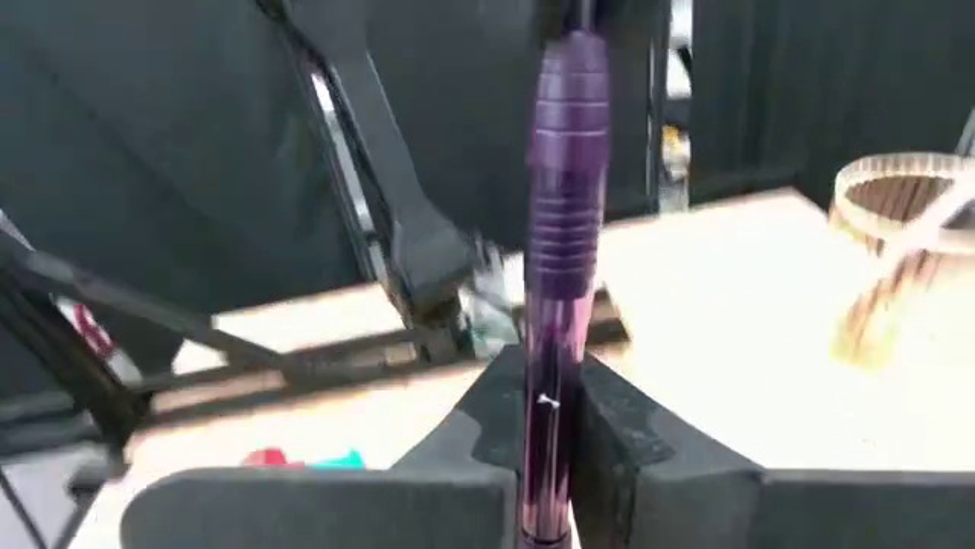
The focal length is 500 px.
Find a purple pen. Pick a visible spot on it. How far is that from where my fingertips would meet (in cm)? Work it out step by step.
Where the fingertips would meet: at (538, 362), depth: about 10.9 cm
Purple pen: at (570, 138), depth: about 7.0 cm
Forward = object depth - fingertip depth = 7.0 - 10.9 = -3.9 cm
Right of the fingertips: about 0.1 cm
Down from the fingertips: about -3.8 cm
Straight-line distance = sqrt(forward^2 + right^2 + down^2) = sqrt((-3.9)^2 + 0.1^2 + (-3.8)^2) = 5.4 cm
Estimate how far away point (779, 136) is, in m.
1.31
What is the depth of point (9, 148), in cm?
107.3
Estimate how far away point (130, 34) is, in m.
1.01
